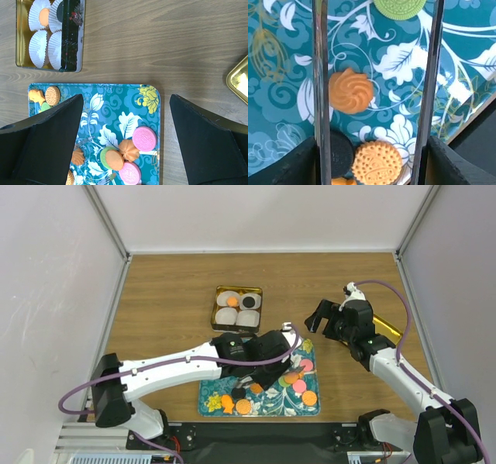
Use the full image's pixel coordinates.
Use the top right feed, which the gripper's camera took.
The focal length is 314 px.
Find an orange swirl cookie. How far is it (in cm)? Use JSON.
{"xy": [351, 90], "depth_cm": 27.1}
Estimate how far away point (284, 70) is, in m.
0.280
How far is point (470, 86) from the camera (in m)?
0.280
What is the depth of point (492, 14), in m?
0.259
